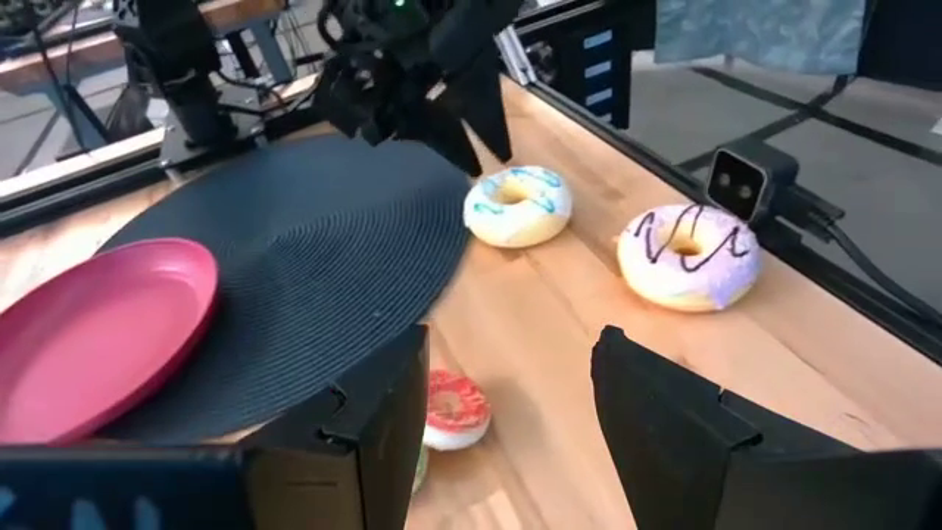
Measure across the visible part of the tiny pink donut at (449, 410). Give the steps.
Real span ≈ 4.2 cm
Edge pixels: (455, 449), (462, 374)
Span in the image = √((462 − 455)² + (449 − 374)²) = 75 px
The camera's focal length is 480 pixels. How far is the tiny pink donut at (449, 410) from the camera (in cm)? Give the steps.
Distance from the camera = focal length × real span ÷ span in the image = 480 × 4.2 ÷ 75 = 26.9 cm
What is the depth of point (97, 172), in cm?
60.9
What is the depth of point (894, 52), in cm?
173.1
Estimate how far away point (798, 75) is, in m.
1.95
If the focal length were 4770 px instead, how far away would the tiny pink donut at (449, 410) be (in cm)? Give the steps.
Distance from the camera = focal length × real span ÷ span in the image = 4770 × 4.2 ÷ 75 = 267.1 cm
